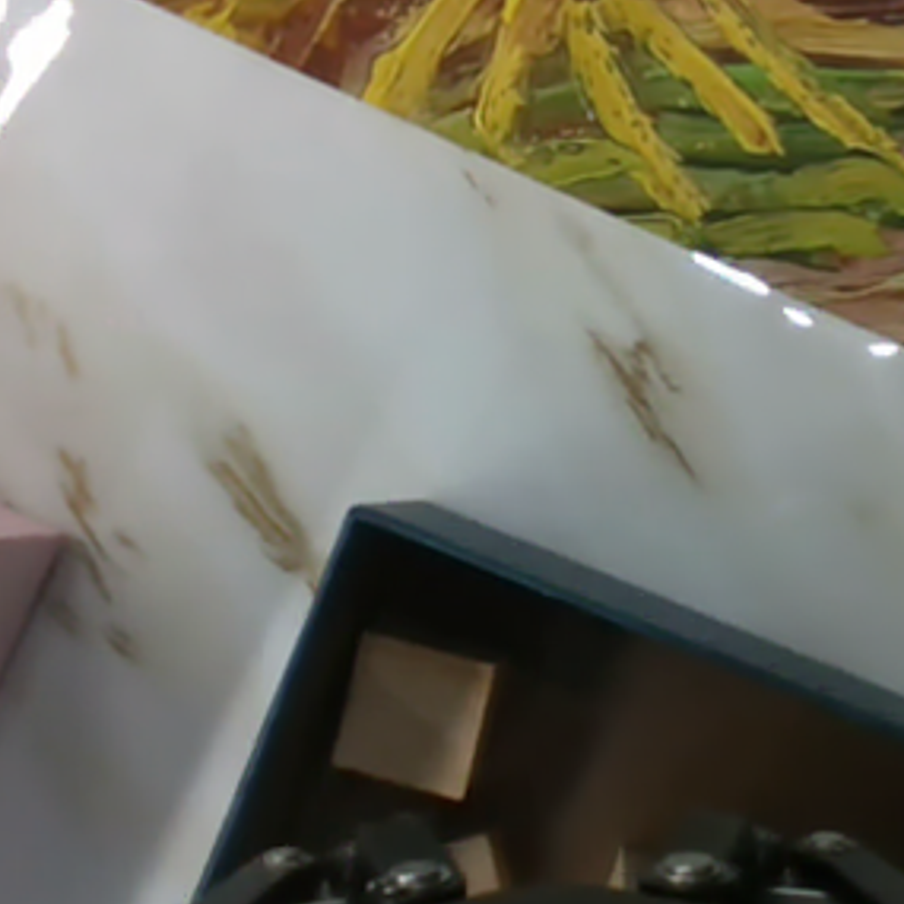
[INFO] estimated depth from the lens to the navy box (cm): 33.7
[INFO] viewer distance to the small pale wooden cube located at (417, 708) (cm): 31.3
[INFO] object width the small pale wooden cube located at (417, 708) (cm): 2.9
